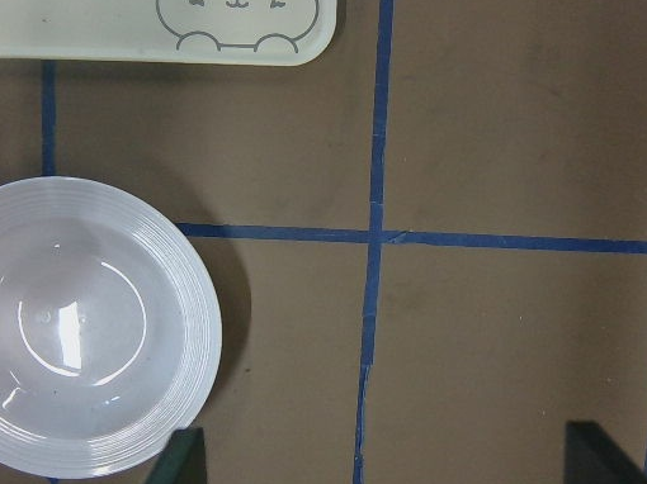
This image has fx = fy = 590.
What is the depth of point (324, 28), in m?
0.43
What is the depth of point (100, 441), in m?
0.44
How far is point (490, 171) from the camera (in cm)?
44.7
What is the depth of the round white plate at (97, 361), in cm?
44.5
